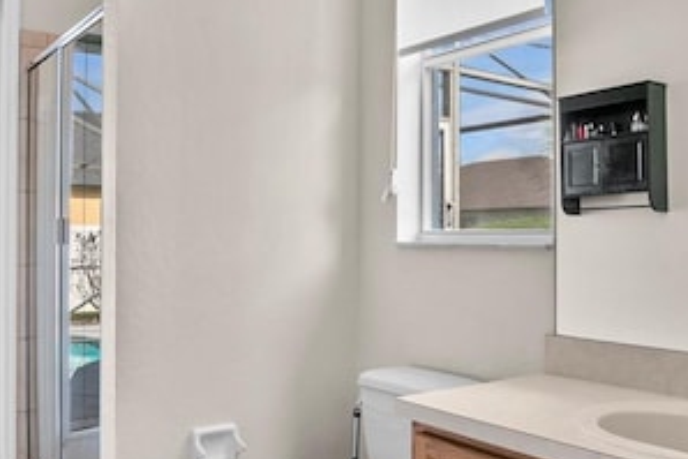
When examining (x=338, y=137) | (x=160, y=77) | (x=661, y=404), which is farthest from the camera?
(x=338, y=137)

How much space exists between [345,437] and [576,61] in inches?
59.4

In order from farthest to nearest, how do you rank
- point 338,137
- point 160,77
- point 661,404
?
1. point 338,137
2. point 160,77
3. point 661,404

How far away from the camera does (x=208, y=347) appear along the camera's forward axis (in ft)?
7.50

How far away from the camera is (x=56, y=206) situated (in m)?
2.93

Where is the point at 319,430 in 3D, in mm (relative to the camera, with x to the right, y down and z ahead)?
(-91, 717, 2572)

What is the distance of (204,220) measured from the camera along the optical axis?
2.28 meters

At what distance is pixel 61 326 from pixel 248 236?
3.43ft

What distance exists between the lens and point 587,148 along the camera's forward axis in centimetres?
190

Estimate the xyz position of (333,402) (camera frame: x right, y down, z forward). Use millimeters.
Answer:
(-43, 628, 2620)

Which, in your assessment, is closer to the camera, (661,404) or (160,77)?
(661,404)

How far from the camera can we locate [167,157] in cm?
220

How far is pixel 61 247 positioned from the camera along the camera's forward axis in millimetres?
2865

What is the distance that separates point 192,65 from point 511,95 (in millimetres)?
1001

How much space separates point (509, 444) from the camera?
4.69 feet

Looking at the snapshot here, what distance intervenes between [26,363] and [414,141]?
6.43 ft

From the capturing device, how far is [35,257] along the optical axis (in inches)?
122

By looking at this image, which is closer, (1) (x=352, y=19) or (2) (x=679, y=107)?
(2) (x=679, y=107)

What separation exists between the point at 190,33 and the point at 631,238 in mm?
1404

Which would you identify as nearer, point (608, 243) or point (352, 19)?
point (608, 243)

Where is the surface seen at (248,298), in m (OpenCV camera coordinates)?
(-0.32, 0.23, 2.39)

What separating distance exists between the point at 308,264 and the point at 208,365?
1.67 feet

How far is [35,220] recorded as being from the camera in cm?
310
